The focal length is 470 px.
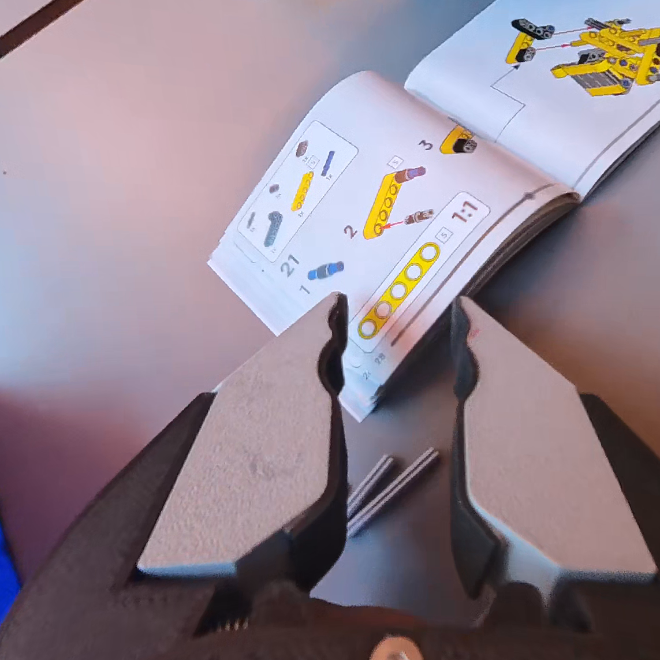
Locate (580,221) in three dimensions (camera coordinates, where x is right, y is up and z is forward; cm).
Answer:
(9.8, 4.2, 16.6)

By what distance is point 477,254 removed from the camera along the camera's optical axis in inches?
5.78

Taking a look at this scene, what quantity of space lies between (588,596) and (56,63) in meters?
0.359

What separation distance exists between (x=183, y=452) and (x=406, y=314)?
92 millimetres

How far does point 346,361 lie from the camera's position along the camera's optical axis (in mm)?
168

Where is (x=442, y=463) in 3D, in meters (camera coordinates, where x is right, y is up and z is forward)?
(0.039, -0.044, 0.149)

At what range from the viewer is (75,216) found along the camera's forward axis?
0.246 m

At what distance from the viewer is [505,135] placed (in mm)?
188

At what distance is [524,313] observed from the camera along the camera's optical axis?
160 millimetres

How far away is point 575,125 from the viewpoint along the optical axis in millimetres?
178

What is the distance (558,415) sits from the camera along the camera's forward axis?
81mm

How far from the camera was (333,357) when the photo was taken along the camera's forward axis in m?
0.109

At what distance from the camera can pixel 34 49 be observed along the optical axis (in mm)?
312

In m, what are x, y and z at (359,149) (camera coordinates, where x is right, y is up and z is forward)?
(0.014, 0.069, 0.180)
